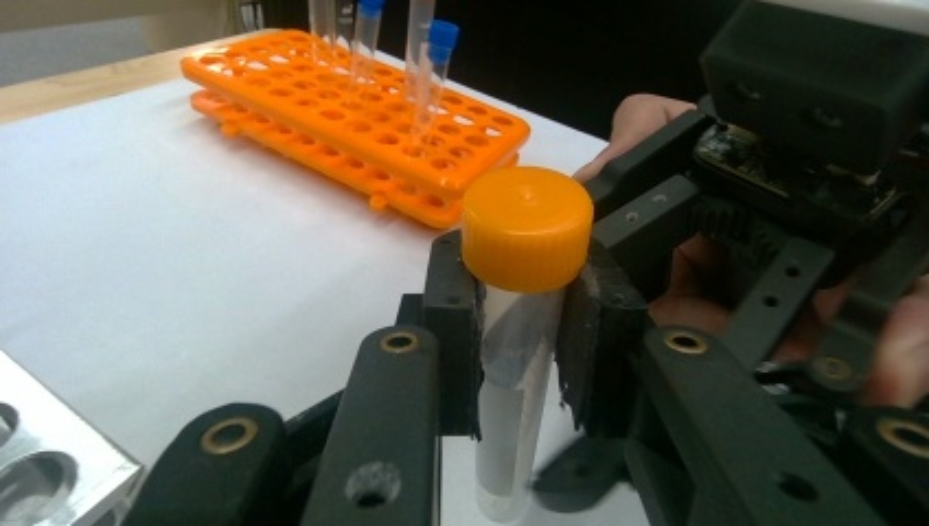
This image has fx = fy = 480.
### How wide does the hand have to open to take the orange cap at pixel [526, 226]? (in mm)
My estimate is 24 mm.

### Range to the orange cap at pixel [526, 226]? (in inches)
I'd estimate 3.2 in.

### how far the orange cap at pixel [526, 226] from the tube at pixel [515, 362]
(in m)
The distance is about 0.029 m.

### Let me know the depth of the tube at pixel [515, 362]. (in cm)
9.4 cm.

